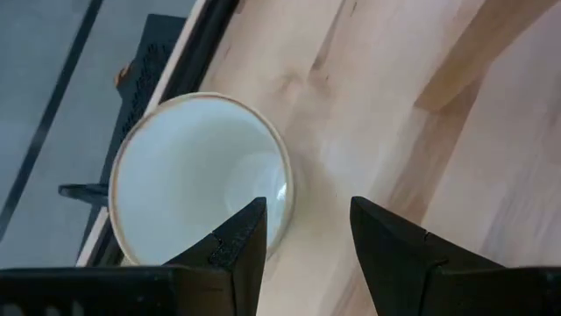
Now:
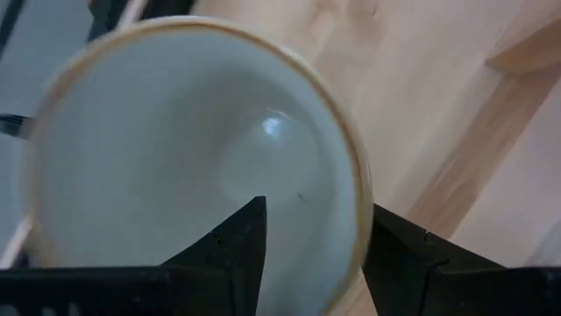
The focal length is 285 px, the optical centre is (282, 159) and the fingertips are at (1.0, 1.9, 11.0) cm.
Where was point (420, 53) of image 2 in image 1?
[366, 105]
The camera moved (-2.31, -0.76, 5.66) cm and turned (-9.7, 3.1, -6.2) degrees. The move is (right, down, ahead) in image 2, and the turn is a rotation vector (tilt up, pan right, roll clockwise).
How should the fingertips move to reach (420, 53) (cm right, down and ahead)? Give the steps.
In image 1: (366, 105)
Lens distortion: small
Corrected for the turn = (366, 105) rotated by (9.7, -3.1, 6.2) degrees = (361, 63)
Parallax in x = 361 - 420 = -59 px
Pixels from centre = 361 - 282 = 79 px
Depth = (focal length × move right - pixels from centre × move ahead) / parallax = (285 × (-2.31) - 79 × 5.66) / (-59) = (-658.35 - 447.14) / (-59) = -1105.49 / (-59) = 18.7 cm
Right of the camera = (x - centre x) × depth / focal length = (420 - 282) × 18.7 / 285 = 9.1 cm
Down from the camera = (y - centre y) × depth / focal length = (53 - 159) × 18.7 / 285 = -7.0 cm
From the fingertips = (right, down, depth) - fingertips = (9.1, -7.0, 18.7) - (1.0, 1.9, 11.0) = (8.1, -8.9, 7.7) cm
Would closing now pinch that exact spot? no
